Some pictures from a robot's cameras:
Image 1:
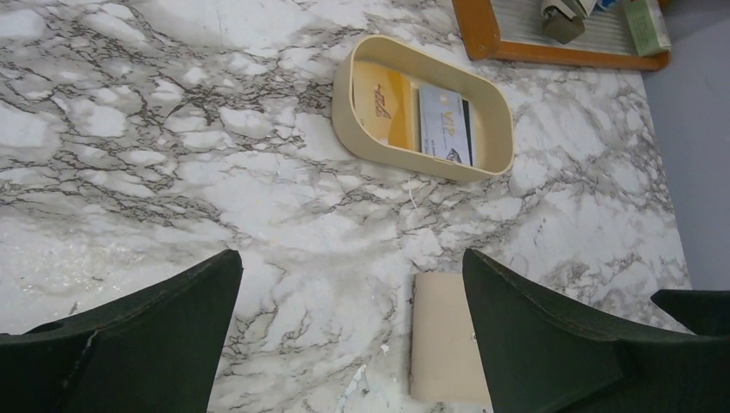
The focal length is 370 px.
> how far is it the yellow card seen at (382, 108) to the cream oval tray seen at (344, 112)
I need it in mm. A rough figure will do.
Estimated: 60 mm.
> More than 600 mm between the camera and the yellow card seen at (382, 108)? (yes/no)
No
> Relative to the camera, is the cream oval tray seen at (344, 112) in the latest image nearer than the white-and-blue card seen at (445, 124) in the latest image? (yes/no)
Yes
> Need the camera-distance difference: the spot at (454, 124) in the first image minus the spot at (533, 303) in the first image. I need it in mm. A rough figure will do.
It's 294 mm deeper.
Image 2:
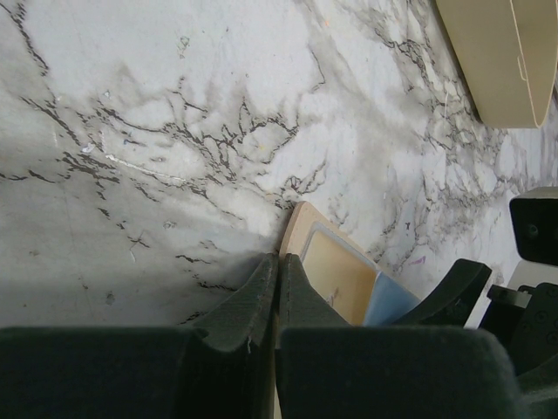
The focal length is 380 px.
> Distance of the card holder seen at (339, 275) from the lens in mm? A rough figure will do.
I'd say 177 mm.
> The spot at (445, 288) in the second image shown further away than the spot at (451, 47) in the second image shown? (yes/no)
No
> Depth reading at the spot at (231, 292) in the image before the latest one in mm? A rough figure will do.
Estimated at 135 mm.
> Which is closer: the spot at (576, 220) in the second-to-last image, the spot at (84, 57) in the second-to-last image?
That's the spot at (84, 57) in the second-to-last image.
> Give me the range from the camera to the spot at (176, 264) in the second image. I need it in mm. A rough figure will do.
The camera is 123 mm from the spot at (176, 264) in the second image.
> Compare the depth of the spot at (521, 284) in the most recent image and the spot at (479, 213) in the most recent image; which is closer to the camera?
The spot at (521, 284) in the most recent image.
